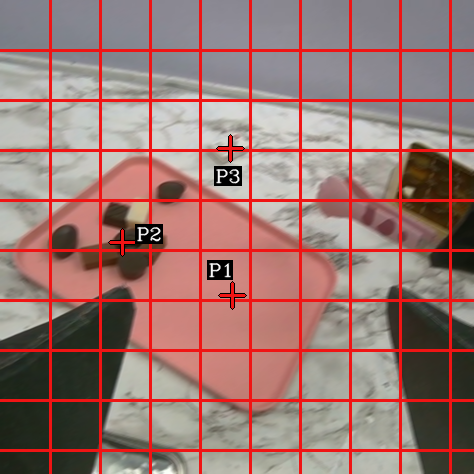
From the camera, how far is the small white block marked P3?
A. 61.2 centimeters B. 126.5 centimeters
A. 61.2 centimeters
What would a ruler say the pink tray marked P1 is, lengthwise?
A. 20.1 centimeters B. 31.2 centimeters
B. 31.2 centimeters
